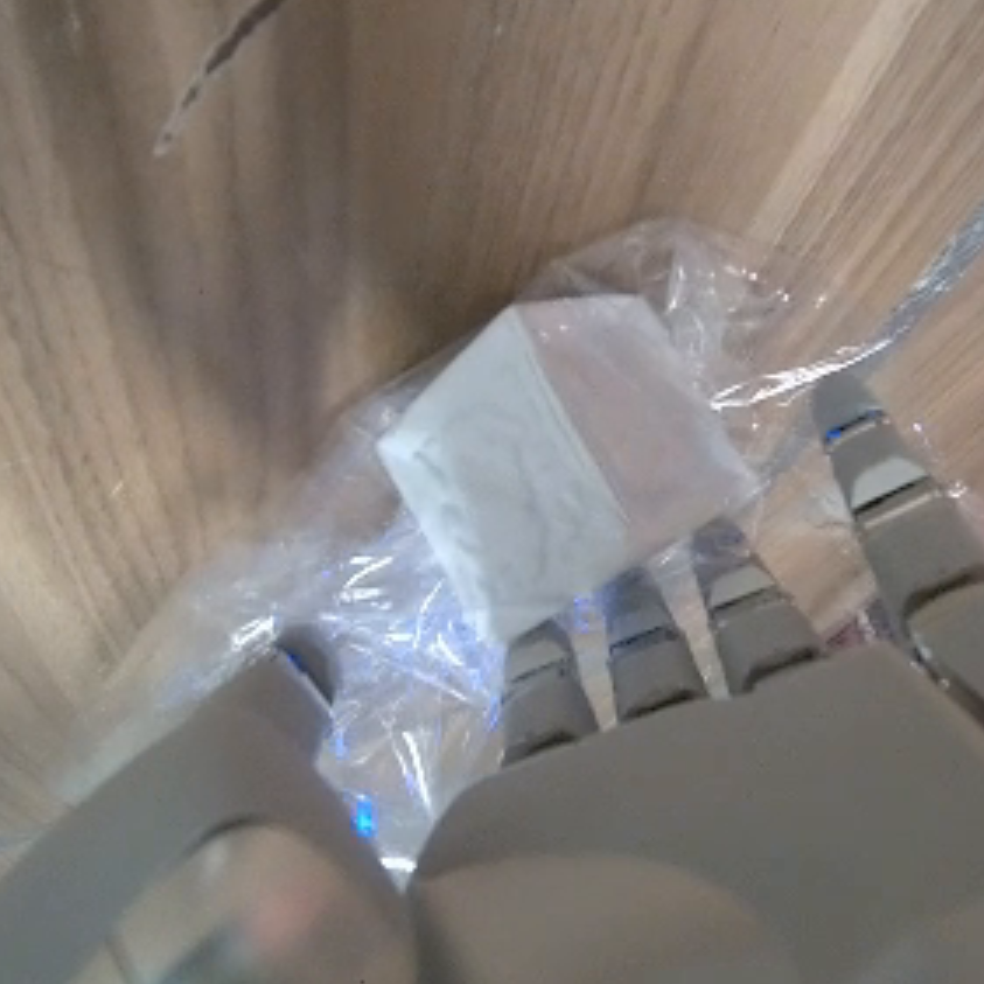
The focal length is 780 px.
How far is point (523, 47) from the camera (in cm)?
10.1
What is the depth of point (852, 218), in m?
0.147
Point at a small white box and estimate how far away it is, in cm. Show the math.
Position in the image: (530, 463)
Edge pixels: (489, 322), (621, 569)
Apparent size = sqrt((621 - 489)^2 + (569 - 322)^2) = 280 px
Physical size: about 3.8 cm
Depth = focal length * physical size / apparent size = 780 * 3.8 / 280 = 10.6 cm
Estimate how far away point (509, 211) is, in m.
0.121
